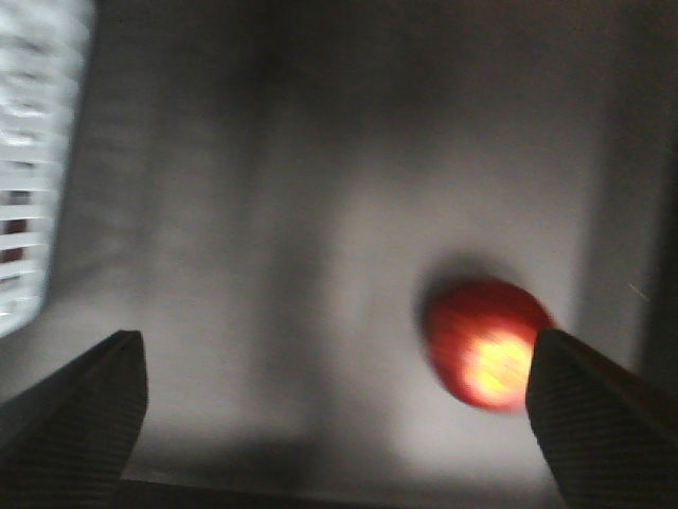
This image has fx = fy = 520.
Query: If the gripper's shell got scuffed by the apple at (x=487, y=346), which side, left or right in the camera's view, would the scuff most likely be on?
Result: right
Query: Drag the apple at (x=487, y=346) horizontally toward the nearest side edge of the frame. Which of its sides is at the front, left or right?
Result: right
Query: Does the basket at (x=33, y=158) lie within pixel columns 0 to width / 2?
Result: yes
